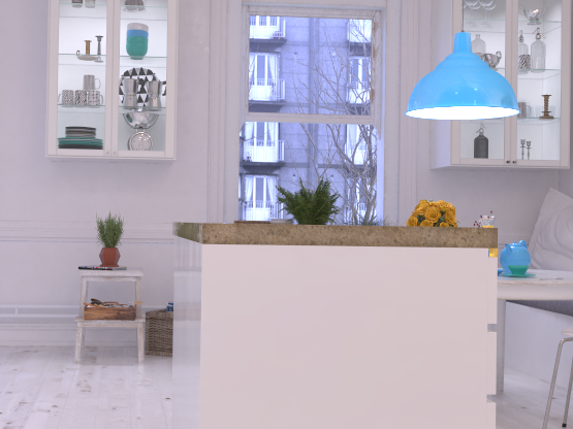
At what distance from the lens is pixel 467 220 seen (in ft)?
21.5

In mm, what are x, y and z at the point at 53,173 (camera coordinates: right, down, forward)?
(-1566, -274, 6040)

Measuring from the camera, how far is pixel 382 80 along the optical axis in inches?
258

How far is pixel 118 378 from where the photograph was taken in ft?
15.8

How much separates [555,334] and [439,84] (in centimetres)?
156

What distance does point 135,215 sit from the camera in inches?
242

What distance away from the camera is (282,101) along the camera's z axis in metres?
6.47

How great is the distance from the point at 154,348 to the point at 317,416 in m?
3.83

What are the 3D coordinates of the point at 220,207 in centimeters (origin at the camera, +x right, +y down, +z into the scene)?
(-45, -5, 624)

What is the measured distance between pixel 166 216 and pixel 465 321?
14.1ft

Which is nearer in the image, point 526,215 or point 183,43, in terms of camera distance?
point 183,43

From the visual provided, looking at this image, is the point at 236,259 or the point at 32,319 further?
the point at 32,319

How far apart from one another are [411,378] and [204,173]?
4.32 m

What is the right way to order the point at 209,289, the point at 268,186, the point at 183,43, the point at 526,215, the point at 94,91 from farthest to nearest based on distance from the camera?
the point at 268,186 → the point at 526,215 → the point at 183,43 → the point at 94,91 → the point at 209,289

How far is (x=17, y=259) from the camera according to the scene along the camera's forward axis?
19.7 feet

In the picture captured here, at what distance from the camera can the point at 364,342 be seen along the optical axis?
2.01m

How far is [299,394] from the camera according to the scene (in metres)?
1.99

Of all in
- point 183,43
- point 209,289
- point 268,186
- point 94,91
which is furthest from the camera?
point 268,186

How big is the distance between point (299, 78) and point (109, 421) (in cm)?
336

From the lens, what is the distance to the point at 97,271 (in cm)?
552

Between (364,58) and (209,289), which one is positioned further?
(364,58)

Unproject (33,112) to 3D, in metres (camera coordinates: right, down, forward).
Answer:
(-1.69, -0.68, 6.02)

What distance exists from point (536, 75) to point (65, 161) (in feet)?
10.4
